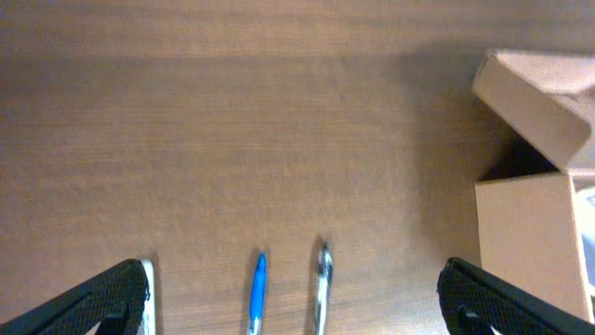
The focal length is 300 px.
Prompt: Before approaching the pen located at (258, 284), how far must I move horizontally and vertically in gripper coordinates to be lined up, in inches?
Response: In the gripper's own frame, pointing the fingers straight at the pen located at (258, 284) calls for a shift of 1.4 inches to the left and 5.7 inches down.

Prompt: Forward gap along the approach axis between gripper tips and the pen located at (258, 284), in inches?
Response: I'd say 5.1 inches.

